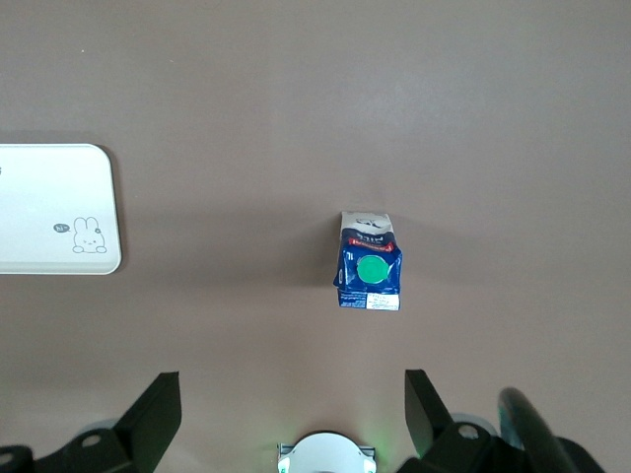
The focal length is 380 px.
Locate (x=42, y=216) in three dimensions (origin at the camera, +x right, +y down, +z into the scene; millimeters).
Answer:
(-463, -37, 636)

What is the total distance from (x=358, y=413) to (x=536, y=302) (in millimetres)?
374

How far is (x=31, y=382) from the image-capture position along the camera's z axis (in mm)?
720

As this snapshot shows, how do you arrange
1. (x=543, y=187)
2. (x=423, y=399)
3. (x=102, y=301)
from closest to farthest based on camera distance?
(x=423, y=399) → (x=543, y=187) → (x=102, y=301)

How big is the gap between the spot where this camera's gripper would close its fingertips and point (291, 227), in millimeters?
476

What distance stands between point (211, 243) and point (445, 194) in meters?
0.393

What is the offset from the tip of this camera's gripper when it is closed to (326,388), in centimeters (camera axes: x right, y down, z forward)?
(2.7, 21.7, 53.5)

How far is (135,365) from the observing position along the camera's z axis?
2.306 ft

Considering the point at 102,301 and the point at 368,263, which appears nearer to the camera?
the point at 368,263

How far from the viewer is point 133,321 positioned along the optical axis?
26.88 inches

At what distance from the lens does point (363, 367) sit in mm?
685

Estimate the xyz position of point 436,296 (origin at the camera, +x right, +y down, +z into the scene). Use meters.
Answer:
(0.202, 0.099, 0.649)

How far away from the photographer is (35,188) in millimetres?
626

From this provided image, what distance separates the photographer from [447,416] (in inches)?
4.47

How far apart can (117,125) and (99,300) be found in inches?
12.10

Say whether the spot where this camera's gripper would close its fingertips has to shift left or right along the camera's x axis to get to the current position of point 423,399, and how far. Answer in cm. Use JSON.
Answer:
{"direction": "right", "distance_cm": 4.6}

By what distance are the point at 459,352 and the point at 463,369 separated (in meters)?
0.035

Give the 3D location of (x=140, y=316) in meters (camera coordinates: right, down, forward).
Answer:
(-0.318, 0.141, 0.680)

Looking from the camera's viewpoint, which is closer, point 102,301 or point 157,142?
point 157,142

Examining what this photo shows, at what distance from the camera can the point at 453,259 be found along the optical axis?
2.079ft

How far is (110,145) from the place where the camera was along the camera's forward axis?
0.613 m

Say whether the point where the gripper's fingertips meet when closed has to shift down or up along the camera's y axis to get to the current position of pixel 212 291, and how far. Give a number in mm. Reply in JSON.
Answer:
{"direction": "down", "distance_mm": 33}

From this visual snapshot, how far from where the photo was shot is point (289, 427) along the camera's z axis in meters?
0.721

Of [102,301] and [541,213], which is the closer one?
[541,213]

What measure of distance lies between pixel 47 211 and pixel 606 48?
2.982ft

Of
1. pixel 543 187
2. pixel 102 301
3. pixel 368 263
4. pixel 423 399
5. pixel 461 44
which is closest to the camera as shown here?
pixel 423 399

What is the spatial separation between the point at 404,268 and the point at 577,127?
34.1cm
